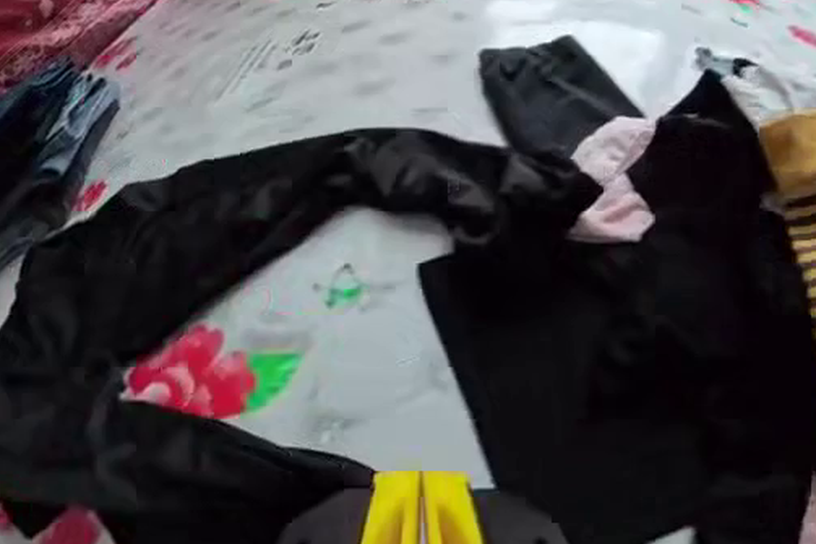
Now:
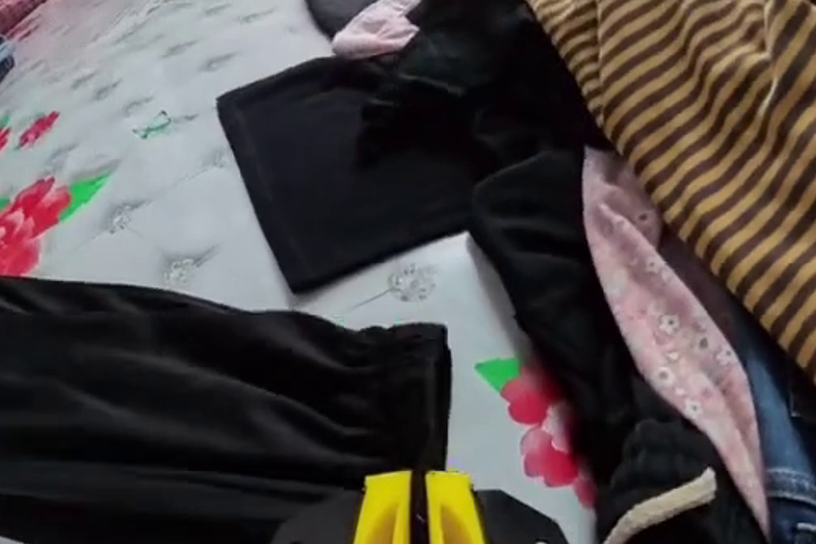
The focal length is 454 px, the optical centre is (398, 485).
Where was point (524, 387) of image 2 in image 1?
out of view
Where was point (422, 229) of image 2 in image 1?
[655, 523]
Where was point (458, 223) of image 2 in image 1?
[686, 516]
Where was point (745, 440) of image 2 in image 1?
out of view
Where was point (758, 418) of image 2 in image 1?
out of view
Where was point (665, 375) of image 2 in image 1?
out of view
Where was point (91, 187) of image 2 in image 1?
[279, 369]
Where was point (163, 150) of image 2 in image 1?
[362, 334]
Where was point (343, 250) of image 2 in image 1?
[584, 543]
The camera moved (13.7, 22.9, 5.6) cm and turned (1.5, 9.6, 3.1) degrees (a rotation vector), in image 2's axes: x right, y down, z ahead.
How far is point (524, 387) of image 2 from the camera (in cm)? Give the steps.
Same point in image 1: out of view, so can't triangulate
Depth by eye ≈ 29.6 cm
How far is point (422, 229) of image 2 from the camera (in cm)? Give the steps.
Same point in image 1: (655, 523)
Lens distortion: too large to triangulate
Depth by eye ≈ 32.0 cm
